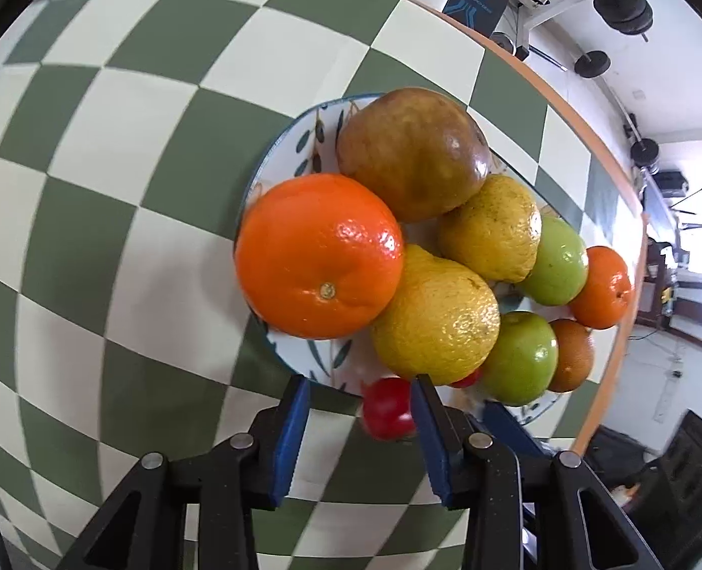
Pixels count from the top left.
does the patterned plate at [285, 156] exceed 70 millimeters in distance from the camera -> Yes
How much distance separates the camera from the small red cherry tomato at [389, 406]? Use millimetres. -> 131 millimeters
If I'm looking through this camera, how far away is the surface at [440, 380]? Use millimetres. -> 131 millimeters
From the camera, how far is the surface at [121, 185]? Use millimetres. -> 128 millimeters
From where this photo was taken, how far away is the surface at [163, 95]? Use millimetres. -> 128 millimeters
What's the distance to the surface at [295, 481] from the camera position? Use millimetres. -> 175 millimeters
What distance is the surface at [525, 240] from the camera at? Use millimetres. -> 130 millimeters
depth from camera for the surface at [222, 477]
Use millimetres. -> 59 millimeters
